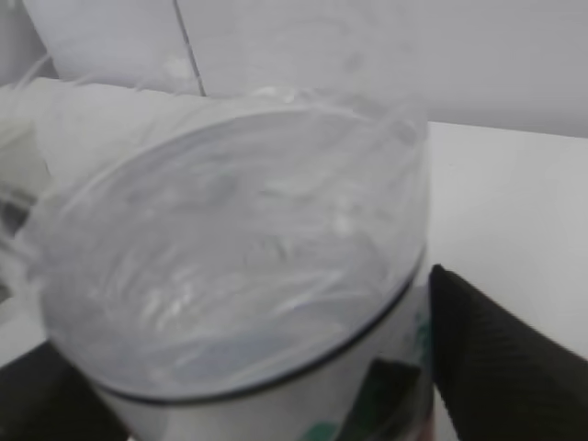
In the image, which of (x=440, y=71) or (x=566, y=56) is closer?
(x=566, y=56)

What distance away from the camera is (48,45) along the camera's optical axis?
65.3 cm

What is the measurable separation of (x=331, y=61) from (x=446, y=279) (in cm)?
31.8

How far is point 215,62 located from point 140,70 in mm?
139

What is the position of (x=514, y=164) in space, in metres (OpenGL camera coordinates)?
(0.140, 0.025, -0.291)

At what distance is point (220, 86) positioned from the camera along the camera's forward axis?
48.8cm

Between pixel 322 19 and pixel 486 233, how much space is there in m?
0.22

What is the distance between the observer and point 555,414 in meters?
0.07

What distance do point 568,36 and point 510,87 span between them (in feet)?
0.15

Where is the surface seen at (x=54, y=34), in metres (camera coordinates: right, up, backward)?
(-0.331, 0.232, -0.624)

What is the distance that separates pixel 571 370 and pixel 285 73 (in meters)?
0.39

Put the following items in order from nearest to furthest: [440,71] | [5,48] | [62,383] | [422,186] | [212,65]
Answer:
[62,383], [422,186], [440,71], [212,65], [5,48]

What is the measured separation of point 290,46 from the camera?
15.96 inches

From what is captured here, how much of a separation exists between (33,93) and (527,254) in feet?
2.19

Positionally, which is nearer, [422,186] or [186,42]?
[422,186]

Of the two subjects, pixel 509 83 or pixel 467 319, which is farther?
pixel 509 83

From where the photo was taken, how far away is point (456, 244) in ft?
0.80

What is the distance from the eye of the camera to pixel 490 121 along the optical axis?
34.0 centimetres

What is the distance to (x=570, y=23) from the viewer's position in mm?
275

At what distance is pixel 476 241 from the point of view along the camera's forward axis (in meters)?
0.24

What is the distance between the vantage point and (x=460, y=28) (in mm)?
313

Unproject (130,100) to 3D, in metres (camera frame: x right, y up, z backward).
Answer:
(-0.198, 0.124, -0.545)

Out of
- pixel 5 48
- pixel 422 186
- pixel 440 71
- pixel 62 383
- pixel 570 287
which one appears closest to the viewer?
pixel 62 383
